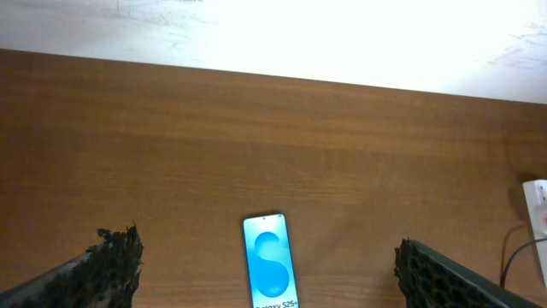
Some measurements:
In my own camera frame, to point at the phone at (272, 281) I have to go down.
To be level with the phone at (272, 281), the gripper must still advance 0.24m.
